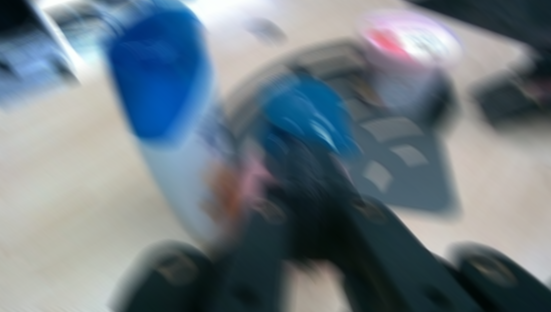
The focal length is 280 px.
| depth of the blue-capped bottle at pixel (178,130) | 125 mm |
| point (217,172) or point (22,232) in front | Point (217,172) |
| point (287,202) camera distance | 82 mm |
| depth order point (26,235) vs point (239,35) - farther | Point (239,35) |
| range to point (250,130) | 304 mm |
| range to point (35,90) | 1314 mm |
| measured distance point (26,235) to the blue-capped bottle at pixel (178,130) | 210 mm |
